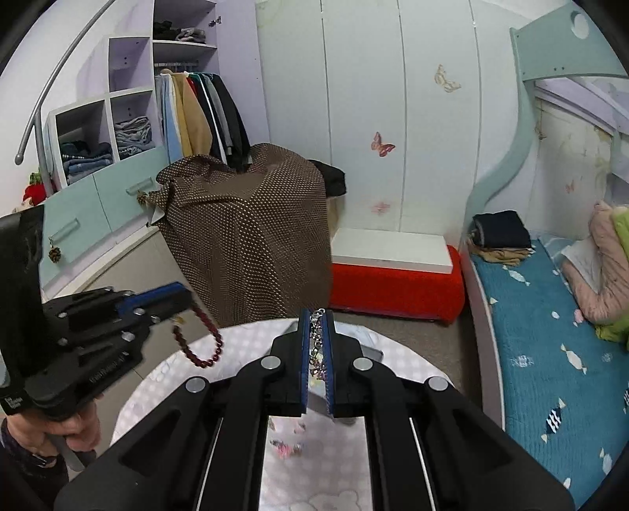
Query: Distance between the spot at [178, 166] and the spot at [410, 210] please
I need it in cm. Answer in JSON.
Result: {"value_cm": 116.4}
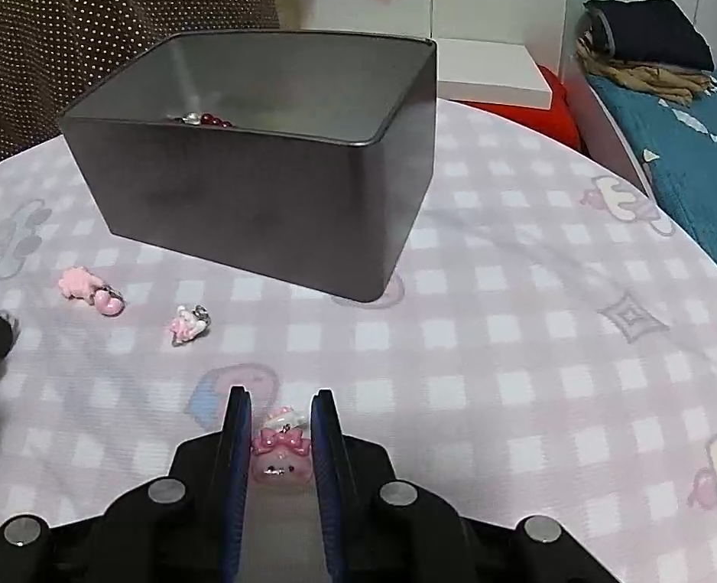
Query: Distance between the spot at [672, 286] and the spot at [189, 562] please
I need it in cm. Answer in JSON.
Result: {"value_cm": 20.6}
